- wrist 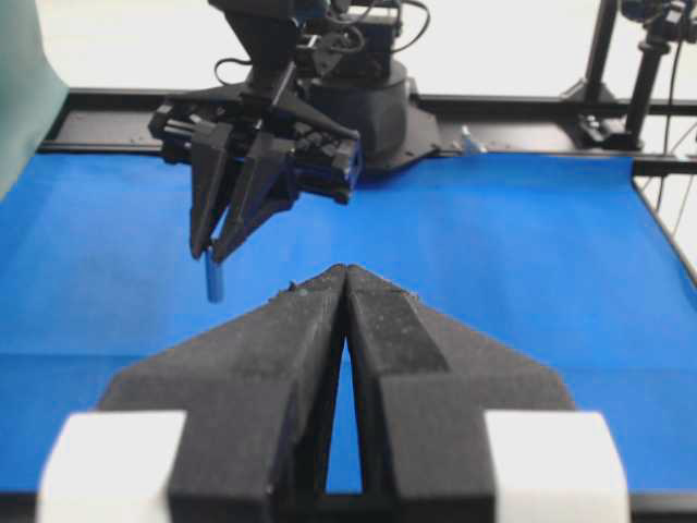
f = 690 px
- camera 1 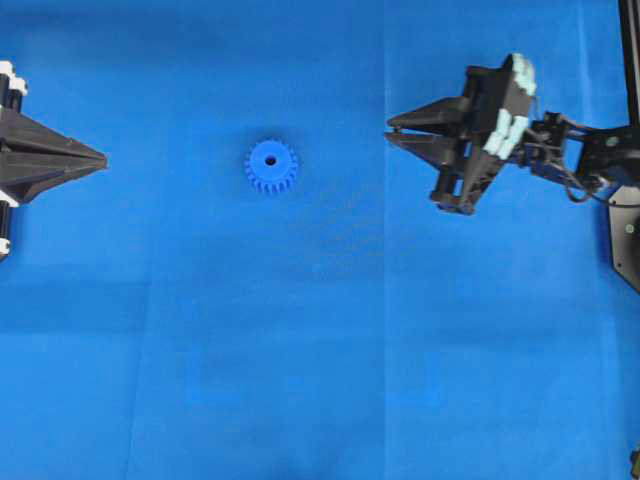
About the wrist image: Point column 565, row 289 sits 61 cm from the camera.
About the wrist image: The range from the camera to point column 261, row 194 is 41 cm.
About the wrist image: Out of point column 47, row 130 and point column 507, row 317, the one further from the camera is point column 47, row 130.
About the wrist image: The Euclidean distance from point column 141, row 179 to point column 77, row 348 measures 26 cm.
